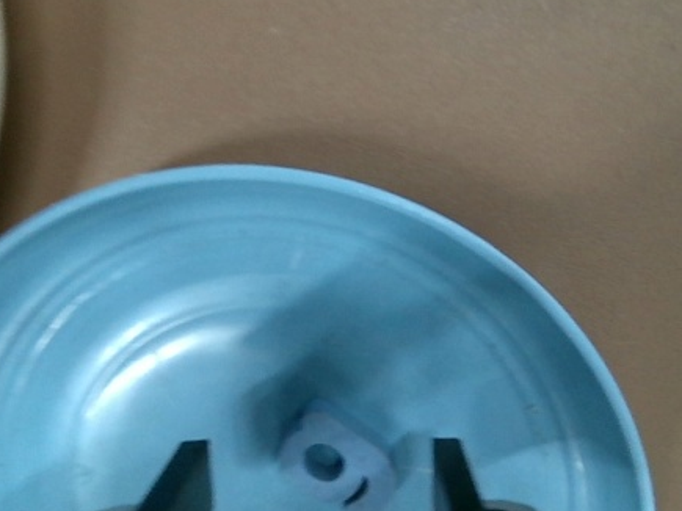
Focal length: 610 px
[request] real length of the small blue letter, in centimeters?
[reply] Roughly 3.3 cm
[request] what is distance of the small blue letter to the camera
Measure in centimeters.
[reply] Roughly 16.7 cm
